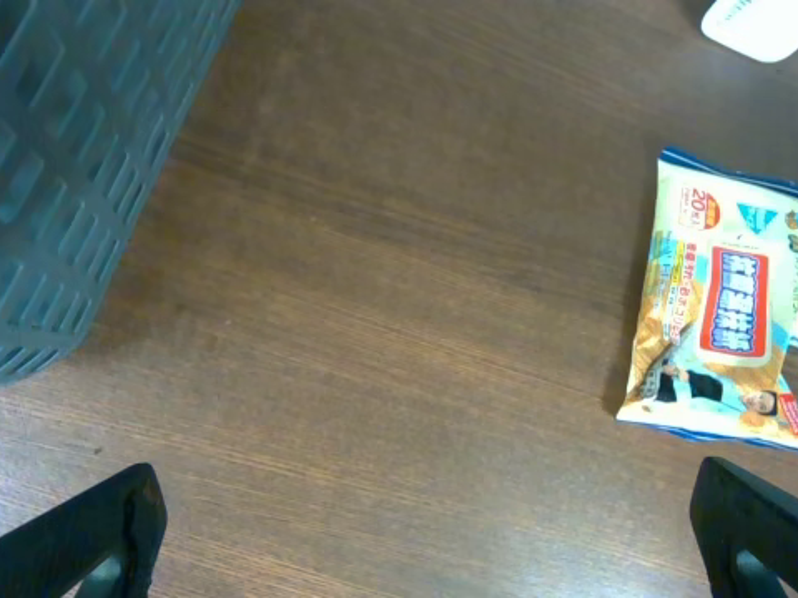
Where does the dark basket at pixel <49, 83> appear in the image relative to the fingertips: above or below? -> In the image, the dark basket at pixel <49, 83> is above the fingertips.
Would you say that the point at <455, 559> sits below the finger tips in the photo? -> Yes.
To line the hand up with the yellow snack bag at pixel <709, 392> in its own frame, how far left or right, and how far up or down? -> Move 19.8 centimetres right and 15.5 centimetres down.
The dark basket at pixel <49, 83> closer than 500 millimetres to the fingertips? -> yes
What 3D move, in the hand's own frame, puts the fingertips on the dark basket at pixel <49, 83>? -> Go 13.2 centimetres left, 5.8 centimetres up and 12.9 centimetres forward.
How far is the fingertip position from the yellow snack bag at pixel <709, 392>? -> Looks like 35.0 centimetres.
